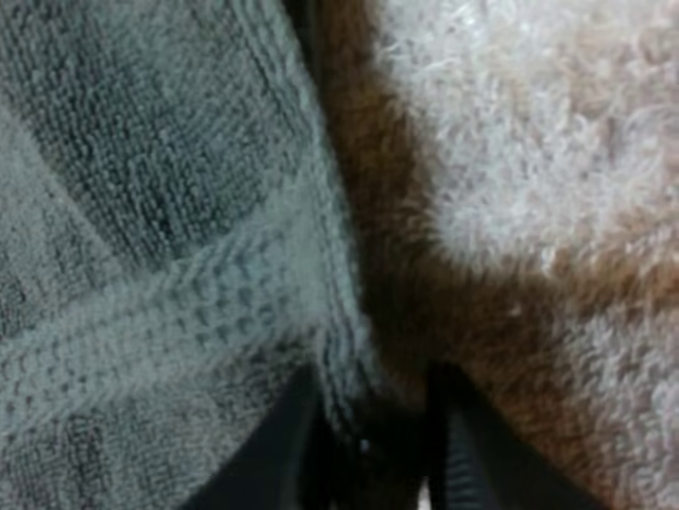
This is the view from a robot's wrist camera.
As for the spot at [314, 18] and the spot at [99, 119], the farther away is the spot at [99, 119].
The range from the camera to the spot at [501, 164] is 110 mm.
The distance from the spot at [562, 355] to the spot at [282, 361] is 57 mm.
Between the spot at [562, 355] and the spot at [167, 288], the object deeper in the scene is the spot at [167, 288].
The distance of the spot at [367, 71] from the spot at [501, 164] is about 31 mm.
